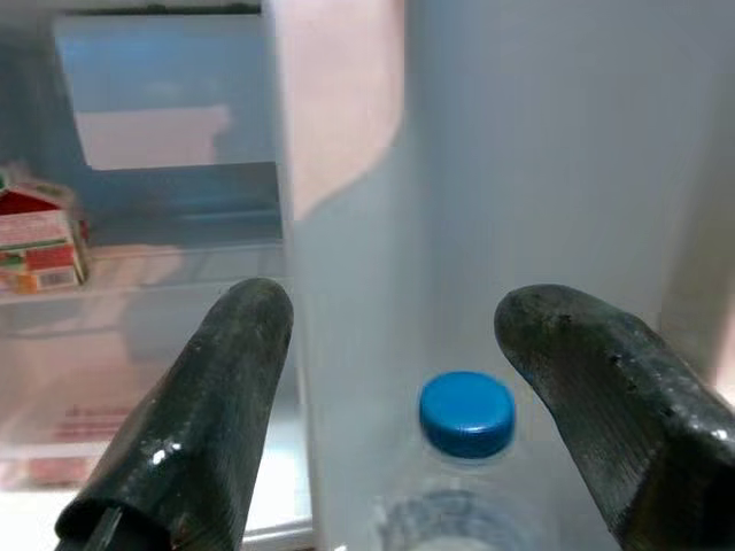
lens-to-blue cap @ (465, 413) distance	126 mm
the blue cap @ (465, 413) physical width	26 mm
